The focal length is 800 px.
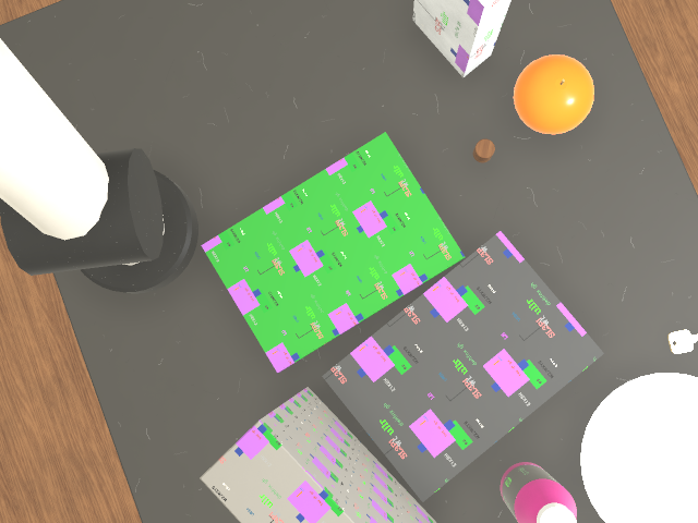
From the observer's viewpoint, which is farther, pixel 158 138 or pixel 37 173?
pixel 158 138

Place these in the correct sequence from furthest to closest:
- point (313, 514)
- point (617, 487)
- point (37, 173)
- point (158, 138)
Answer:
point (158, 138), point (617, 487), point (37, 173), point (313, 514)

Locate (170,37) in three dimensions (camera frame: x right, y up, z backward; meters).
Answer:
(-0.191, 0.240, -0.856)

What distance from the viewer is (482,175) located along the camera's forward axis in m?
0.826

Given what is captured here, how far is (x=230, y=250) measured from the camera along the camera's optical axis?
31.95 inches

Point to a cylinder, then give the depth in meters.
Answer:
(483, 150), 0.804 meters

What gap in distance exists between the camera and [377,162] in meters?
0.812

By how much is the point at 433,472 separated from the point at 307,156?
346 mm

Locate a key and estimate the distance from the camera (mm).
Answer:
(682,341), 799 mm

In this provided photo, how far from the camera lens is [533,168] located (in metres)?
0.824

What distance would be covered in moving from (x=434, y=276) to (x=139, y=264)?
297mm

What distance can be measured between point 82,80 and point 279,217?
10.50 inches

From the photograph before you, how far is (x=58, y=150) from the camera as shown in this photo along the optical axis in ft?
1.835

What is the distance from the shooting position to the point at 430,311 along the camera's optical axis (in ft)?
2.594

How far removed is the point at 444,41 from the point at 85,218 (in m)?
0.397

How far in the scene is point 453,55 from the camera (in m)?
0.810

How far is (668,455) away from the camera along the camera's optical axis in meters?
0.789

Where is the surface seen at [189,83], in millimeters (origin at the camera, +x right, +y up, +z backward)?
(-170, 190, -851)

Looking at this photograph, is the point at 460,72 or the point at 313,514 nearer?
the point at 313,514

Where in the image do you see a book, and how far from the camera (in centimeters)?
(462, 365), 78.5 centimeters
